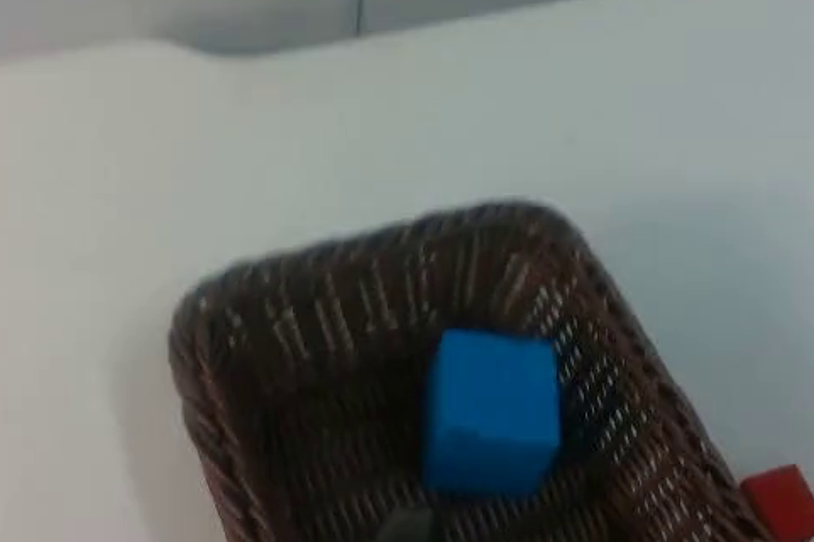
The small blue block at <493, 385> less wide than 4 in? Yep.
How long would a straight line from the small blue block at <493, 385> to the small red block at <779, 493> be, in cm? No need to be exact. About 14 cm.
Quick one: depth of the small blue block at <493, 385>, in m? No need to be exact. About 0.43 m.
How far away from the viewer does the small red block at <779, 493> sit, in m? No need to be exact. About 0.46 m.
